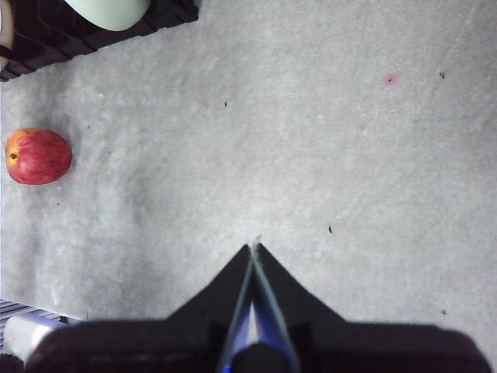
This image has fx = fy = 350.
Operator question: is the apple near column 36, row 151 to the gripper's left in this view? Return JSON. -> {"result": true}
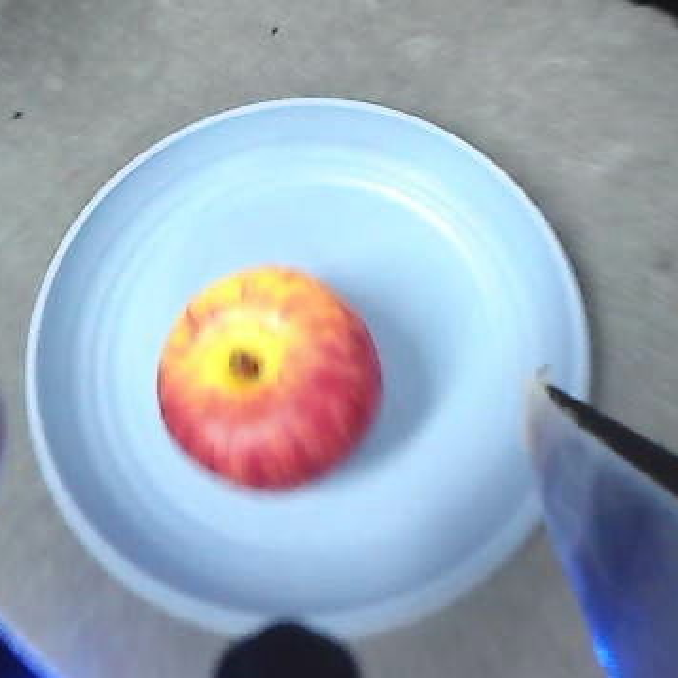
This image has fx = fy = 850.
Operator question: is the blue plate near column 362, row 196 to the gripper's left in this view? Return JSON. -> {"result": false}
